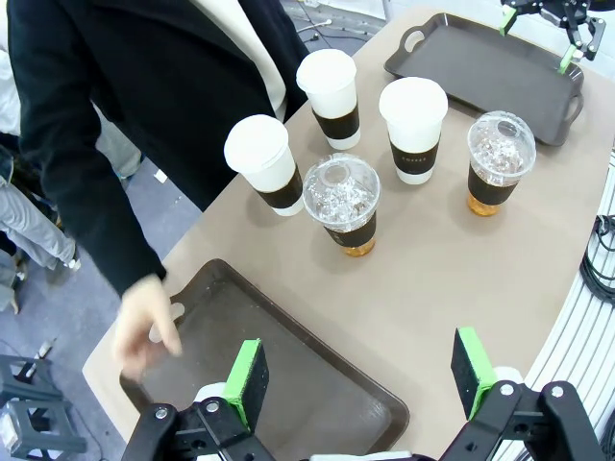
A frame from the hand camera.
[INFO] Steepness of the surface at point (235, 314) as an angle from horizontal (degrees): 1
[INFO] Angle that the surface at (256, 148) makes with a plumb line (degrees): 83
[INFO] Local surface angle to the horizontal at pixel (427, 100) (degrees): 3
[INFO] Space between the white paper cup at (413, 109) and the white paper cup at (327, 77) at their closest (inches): 2.4
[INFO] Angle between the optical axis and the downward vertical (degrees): 29
